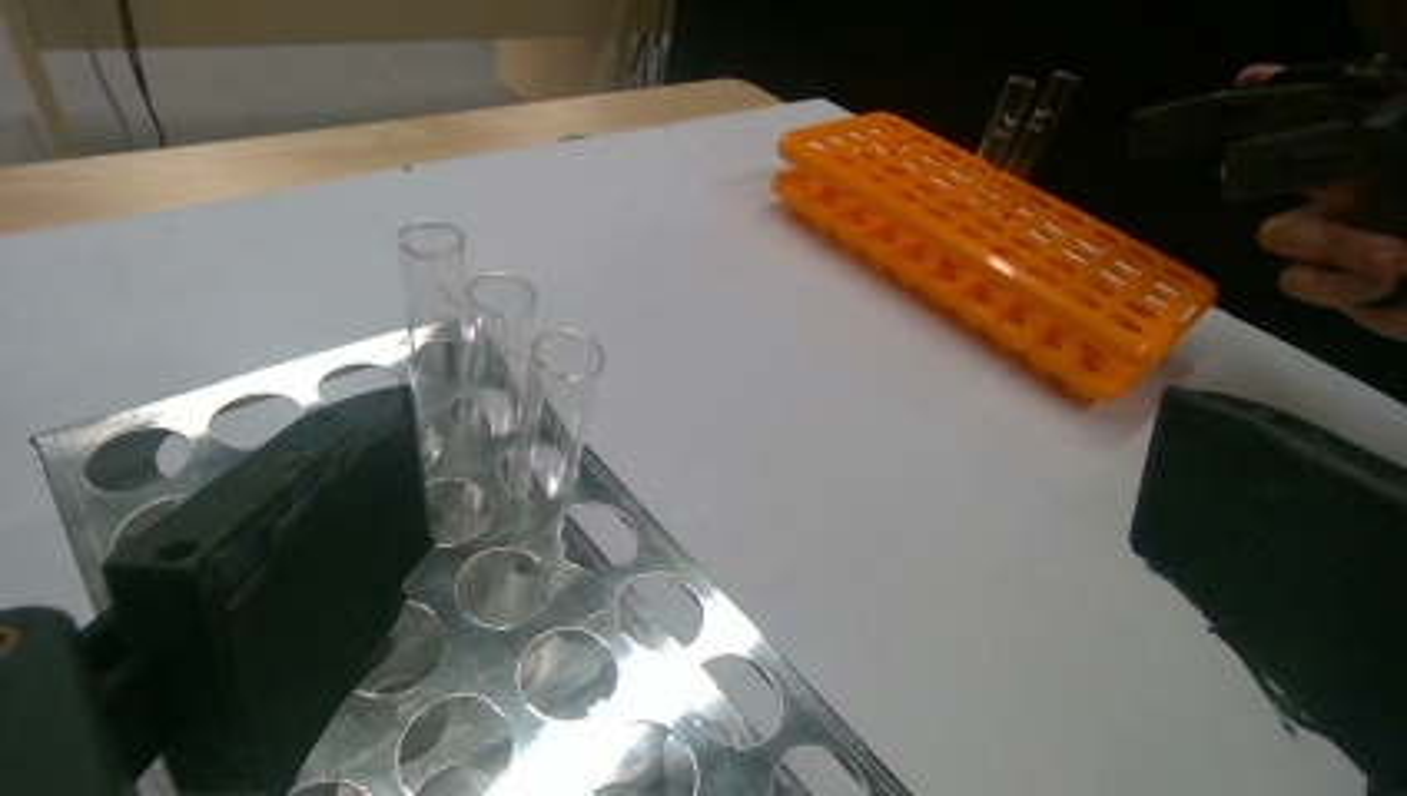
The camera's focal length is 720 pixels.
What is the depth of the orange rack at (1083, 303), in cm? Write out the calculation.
Real span ≈ 23.3 cm
Opposite edges: (781, 148), (1166, 350)
Span in pixels = sqrt((1166 - 781)^2 + (350 - 148)^2) = 435 px
Depth = focal length * real span / span in pixels = 720 * 23.3 / 435 = 38.6 cm
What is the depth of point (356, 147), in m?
0.45
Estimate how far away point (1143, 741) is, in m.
0.23
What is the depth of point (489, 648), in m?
0.14
